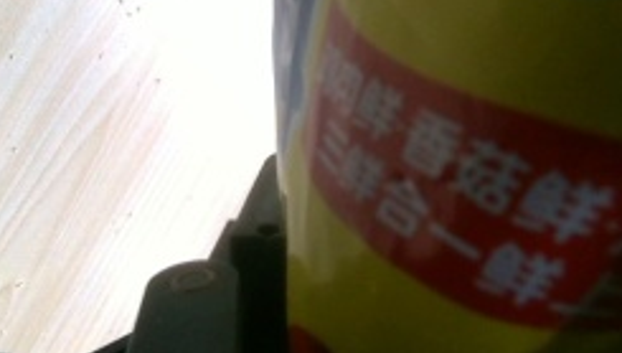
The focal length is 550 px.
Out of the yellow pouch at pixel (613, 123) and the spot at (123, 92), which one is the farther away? The spot at (123, 92) is more distant.
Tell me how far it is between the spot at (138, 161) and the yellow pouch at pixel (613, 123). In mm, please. They're about 303 mm apart.
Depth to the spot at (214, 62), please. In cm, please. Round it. 32 cm or so.
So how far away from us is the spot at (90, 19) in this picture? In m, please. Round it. 0.24 m.
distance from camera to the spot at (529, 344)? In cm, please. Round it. 6 cm.
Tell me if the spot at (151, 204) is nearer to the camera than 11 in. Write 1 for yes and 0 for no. 0
